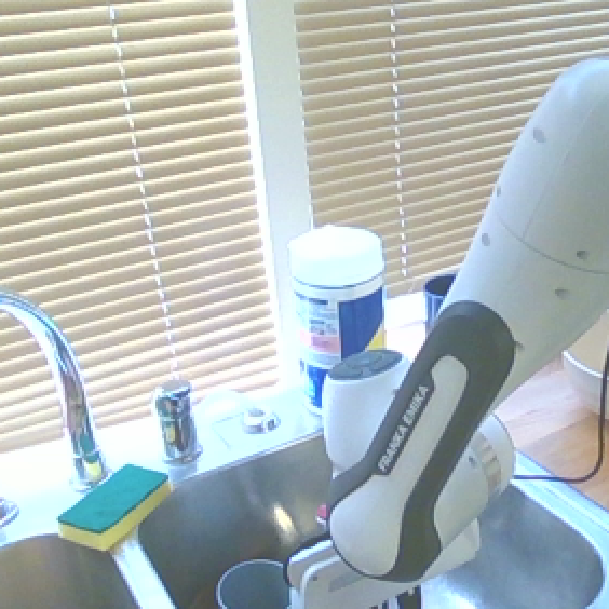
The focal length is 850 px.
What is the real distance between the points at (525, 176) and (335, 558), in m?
0.426
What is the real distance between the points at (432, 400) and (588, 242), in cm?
15.0
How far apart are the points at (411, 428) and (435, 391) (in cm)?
3.6
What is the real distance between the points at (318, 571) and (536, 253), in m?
0.397
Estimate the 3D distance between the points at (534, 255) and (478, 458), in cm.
21.5
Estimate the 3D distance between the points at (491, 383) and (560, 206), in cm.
12.4
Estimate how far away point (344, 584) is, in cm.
80.1
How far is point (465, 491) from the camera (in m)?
0.668
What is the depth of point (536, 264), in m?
0.544
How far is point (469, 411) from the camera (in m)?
0.569
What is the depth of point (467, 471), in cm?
67.6
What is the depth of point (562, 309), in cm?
55.3
